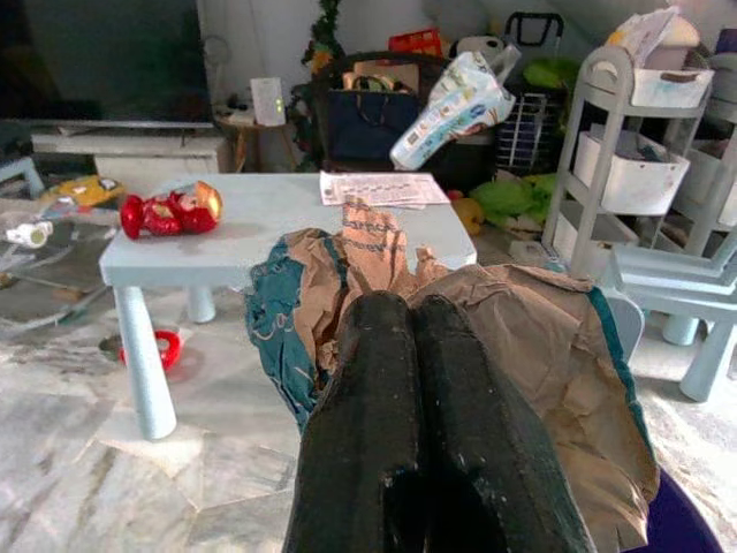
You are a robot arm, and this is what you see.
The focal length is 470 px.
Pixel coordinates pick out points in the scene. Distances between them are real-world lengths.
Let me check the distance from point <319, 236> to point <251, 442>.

104.4 cm

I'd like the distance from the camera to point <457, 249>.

94.2 cm

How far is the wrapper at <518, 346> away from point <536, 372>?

0.7 cm

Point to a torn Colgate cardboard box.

I can't find the torn Colgate cardboard box in this picture.

